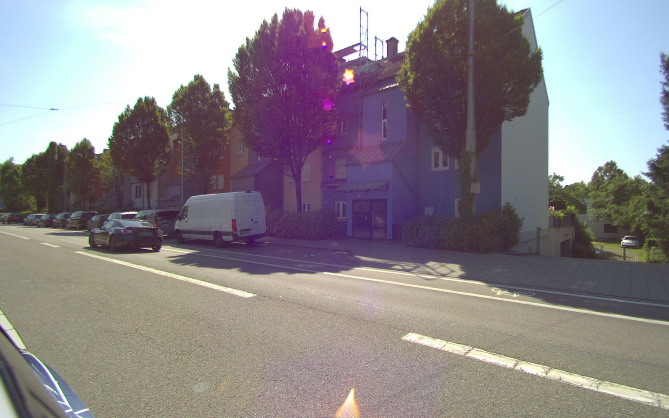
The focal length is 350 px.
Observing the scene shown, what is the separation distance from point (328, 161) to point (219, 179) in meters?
13.6

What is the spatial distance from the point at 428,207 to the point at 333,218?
16.8 feet

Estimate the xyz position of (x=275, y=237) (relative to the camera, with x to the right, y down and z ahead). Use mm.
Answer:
(-3273, 1709, 21021)

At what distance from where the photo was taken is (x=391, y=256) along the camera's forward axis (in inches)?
507

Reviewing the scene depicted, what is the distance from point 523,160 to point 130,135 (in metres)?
32.4

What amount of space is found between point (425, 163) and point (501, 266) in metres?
8.93

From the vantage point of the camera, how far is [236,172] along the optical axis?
99.6 ft

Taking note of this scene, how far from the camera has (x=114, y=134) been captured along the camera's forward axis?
33.6 metres

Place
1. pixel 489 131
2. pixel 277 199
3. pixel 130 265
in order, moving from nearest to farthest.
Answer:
pixel 130 265, pixel 489 131, pixel 277 199

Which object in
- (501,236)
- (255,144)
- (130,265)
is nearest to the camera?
(130,265)

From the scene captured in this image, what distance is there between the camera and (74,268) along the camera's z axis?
9199 millimetres

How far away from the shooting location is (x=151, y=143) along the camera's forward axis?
32722 millimetres

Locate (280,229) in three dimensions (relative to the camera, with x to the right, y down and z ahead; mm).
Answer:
(-2786, 1180, 19880)

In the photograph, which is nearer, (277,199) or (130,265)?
(130,265)

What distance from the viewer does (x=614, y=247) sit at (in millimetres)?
45778

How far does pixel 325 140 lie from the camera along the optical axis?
19.7m

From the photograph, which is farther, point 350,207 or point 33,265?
point 350,207

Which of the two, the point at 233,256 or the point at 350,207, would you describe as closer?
the point at 233,256

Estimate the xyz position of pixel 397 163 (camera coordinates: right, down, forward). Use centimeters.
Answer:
(332, -212, 1706)

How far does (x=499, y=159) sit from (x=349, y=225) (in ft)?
26.0

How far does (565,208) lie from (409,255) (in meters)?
26.4

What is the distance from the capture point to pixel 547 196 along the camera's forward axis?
23.5 metres

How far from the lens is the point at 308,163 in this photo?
963 inches
